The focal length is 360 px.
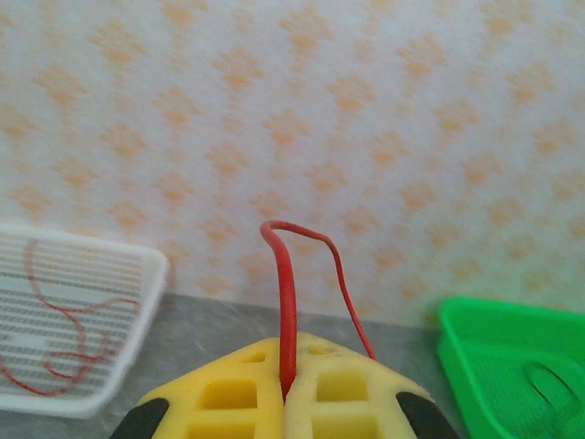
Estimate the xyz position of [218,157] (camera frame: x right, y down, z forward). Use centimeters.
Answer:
(-9.7, -8.7, 50.2)

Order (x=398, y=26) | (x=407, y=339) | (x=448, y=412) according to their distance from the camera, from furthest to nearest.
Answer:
1. (x=407, y=339)
2. (x=448, y=412)
3. (x=398, y=26)

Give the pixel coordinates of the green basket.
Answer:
(454, 323)

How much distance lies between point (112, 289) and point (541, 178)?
0.70 metres

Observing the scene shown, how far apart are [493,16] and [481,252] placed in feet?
1.19

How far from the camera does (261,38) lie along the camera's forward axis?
414mm

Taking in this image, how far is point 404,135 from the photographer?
1.586 ft

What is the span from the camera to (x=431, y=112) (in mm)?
465

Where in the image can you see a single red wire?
[289,303]

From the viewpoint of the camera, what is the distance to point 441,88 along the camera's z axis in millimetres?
446

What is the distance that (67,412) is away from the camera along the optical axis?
0.37 m

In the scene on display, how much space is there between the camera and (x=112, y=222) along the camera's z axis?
1.858 feet

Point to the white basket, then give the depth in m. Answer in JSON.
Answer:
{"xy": [154, 267], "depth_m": 0.573}

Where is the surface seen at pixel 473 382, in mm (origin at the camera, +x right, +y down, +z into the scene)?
(267, 233, 512)

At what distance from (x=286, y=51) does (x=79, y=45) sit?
0.798 feet

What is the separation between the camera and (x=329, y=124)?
475 millimetres

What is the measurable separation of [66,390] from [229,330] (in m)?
0.24

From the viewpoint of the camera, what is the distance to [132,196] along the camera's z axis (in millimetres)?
538

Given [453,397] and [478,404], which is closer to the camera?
[478,404]

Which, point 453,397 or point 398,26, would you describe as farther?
point 453,397
